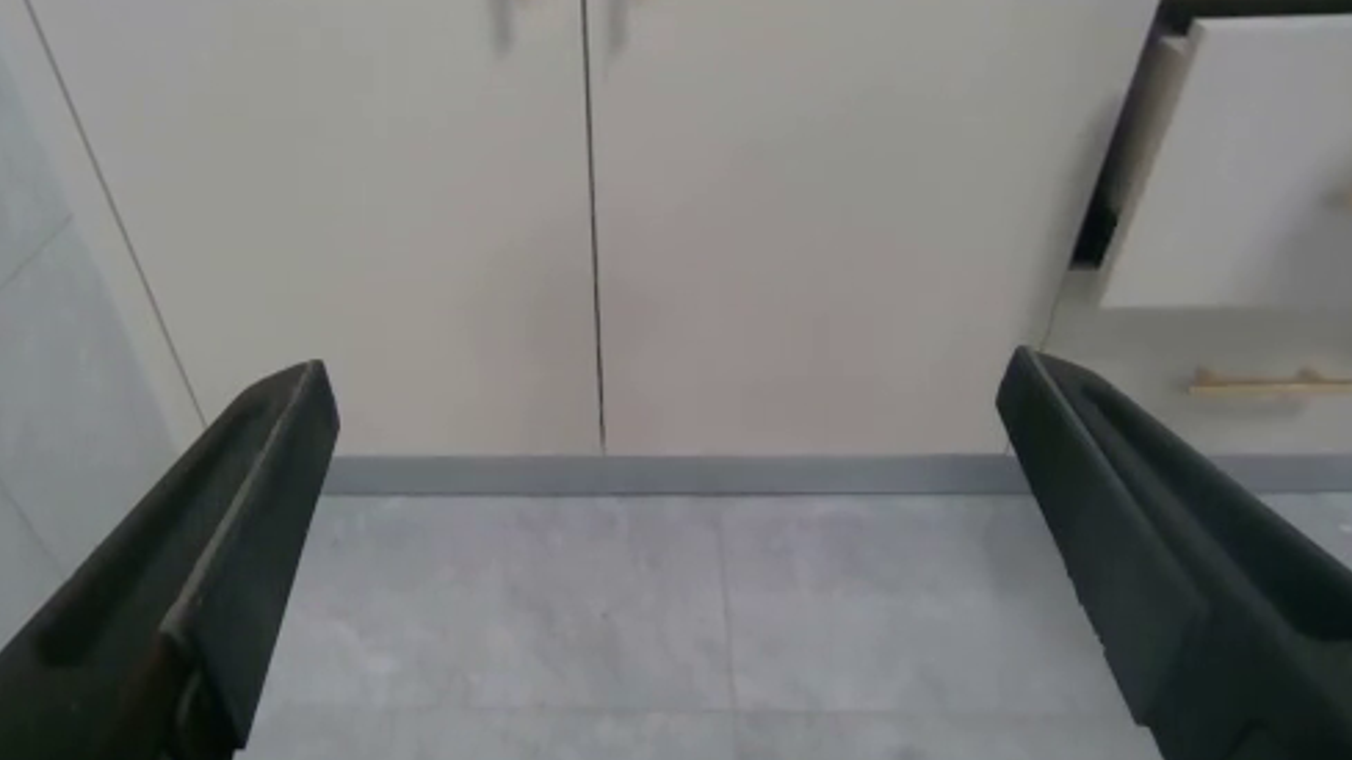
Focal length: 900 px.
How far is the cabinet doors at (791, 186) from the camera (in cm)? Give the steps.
Actual size ≈ 41.7 cm
Opposite edges: (595, 186), (1090, 186)
Size in the image = 1090 - 595 = 495 px
Distance = focal length × actual size / size in the image = 900 × 41.7 / 495 = 75.8 cm
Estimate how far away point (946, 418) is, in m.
0.93
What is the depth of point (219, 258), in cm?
79.6
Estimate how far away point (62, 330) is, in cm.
74.4
